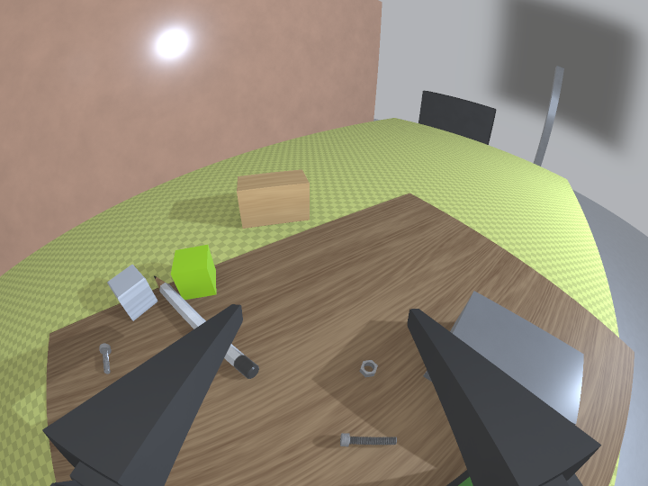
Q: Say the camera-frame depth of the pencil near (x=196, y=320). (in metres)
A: 0.162 metres
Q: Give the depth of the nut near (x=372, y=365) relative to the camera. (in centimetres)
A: 15.1 centimetres
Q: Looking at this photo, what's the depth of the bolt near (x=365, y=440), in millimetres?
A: 110 millimetres
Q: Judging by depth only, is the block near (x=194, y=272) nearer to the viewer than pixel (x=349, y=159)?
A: Yes
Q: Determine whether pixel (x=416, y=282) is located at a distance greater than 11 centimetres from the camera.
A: Yes
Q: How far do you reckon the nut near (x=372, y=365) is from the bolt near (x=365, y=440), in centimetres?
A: 5.0 centimetres
